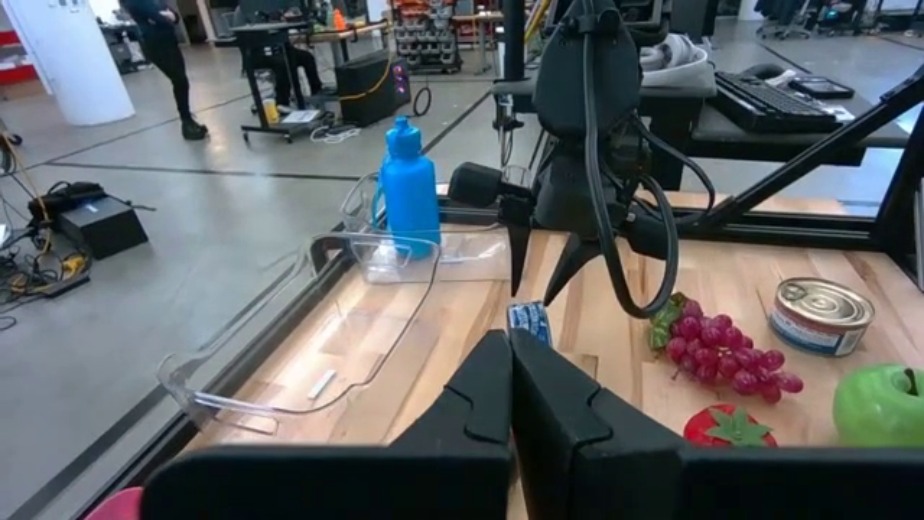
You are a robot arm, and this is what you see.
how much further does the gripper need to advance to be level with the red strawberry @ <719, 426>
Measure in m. Roughly 0.183 meters ahead of the tips.
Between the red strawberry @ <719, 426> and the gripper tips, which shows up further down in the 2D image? In the 2D image, the red strawberry @ <719, 426> appears further down.
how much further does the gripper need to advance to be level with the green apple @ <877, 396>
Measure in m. Roughly 0.201 meters ahead of the tips.
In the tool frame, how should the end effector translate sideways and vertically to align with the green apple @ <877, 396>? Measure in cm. The in-plane displacement from the gripper axis to the green apple @ <877, 396> amounts to 30.2 centimeters to the right and 15.9 centimeters down.
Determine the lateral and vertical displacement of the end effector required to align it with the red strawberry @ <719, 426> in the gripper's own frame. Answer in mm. You'd move 175 millimeters to the right and 173 millimeters down.
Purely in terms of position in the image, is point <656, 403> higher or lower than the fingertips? In the image, point <656, 403> appears lower than the fingertips.
